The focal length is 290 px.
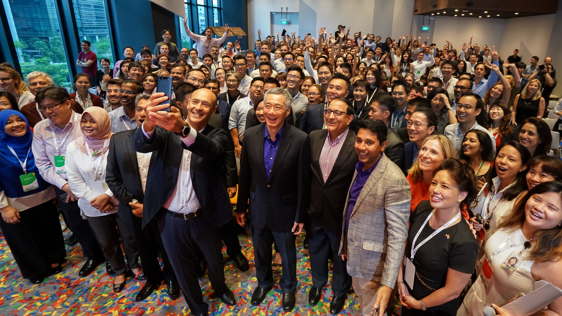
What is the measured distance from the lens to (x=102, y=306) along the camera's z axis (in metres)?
2.70

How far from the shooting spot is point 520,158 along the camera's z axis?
228 cm

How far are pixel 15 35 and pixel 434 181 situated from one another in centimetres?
813

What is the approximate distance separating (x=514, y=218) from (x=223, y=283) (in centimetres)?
228

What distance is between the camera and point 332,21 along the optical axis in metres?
17.1

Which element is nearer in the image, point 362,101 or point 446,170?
point 446,170

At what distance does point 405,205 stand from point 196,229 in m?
1.52

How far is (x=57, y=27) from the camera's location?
7.02m

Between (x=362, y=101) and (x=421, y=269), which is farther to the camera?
(x=362, y=101)

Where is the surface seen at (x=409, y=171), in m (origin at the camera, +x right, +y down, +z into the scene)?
(1.06, 0.11, 2.35)

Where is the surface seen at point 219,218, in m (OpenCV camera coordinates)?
(-0.49, 0.48, 2.29)

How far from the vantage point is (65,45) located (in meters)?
7.26

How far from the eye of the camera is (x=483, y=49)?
15.7m

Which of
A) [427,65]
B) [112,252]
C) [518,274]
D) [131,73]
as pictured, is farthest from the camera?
[427,65]

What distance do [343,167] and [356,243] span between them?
560mm

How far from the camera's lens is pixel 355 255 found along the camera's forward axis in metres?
2.06

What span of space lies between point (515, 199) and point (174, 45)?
27.8 ft

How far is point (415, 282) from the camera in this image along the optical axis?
1.84 m

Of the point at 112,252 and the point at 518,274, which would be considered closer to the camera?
the point at 518,274

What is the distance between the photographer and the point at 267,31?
17969 millimetres

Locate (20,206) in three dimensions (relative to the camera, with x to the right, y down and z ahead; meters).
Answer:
(-2.52, 0.47, 2.77)

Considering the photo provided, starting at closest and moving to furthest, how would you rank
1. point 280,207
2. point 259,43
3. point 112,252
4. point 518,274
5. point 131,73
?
point 518,274 → point 280,207 → point 112,252 → point 131,73 → point 259,43

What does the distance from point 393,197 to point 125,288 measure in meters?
2.75
